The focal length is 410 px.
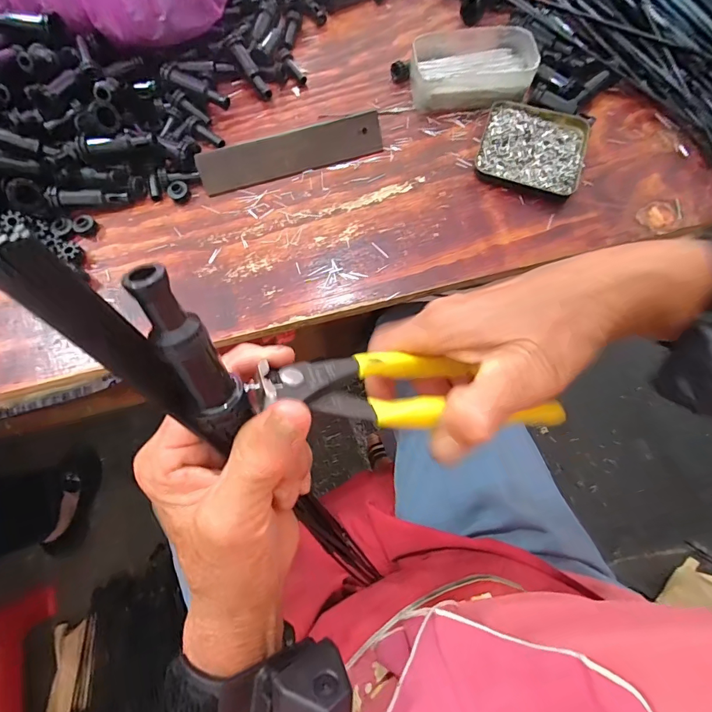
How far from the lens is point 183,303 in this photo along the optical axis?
1.152 ft

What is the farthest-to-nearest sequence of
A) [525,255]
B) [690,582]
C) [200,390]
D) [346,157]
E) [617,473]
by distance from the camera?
[617,473] → [690,582] → [346,157] → [525,255] → [200,390]

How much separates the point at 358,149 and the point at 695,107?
31.7 cm

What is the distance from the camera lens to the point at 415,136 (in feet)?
1.336

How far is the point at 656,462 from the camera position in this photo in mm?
966

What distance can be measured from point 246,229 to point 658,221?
1.225 feet

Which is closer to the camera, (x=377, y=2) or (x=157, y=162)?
(x=157, y=162)

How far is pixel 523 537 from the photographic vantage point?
0.400 m

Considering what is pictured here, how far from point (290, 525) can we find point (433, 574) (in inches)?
9.28

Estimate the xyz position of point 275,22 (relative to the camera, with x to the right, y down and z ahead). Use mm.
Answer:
(-86, -356, 440)

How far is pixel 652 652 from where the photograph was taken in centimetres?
18.2

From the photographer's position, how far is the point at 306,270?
36.4 centimetres

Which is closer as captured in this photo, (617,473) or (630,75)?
(630,75)

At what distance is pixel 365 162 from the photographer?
0.401 m

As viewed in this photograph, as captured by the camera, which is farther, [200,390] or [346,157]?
[346,157]

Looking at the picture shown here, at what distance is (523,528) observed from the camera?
15.72 inches

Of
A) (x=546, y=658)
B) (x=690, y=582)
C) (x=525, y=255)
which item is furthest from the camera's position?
(x=690, y=582)

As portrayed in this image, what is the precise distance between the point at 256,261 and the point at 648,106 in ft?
1.360

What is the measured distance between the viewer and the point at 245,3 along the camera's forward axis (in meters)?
0.453

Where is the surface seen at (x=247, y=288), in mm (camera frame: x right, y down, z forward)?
(-95, -59, 360)

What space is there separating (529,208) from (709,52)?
22.0cm

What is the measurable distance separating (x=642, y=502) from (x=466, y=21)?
1.040 metres

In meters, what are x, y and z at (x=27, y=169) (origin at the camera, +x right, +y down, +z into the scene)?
(-0.285, -0.161, 0.357)
